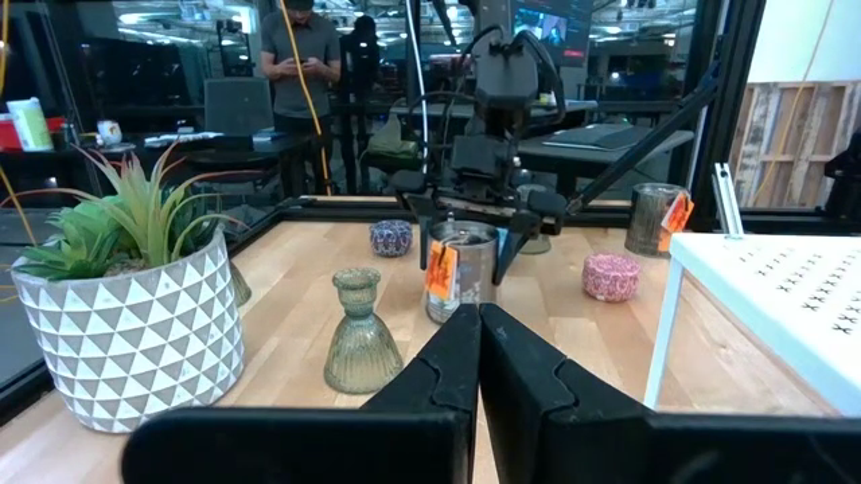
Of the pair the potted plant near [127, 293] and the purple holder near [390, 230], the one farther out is the purple holder.
